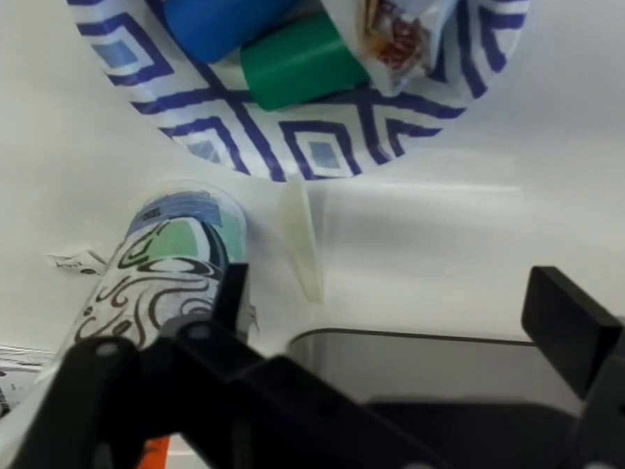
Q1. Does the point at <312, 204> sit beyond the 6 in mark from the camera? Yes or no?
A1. yes

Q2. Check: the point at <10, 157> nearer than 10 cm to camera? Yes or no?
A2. no

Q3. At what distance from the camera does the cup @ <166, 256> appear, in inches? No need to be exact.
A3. 9 in

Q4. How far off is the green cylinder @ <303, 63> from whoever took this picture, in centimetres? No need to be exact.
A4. 19 cm

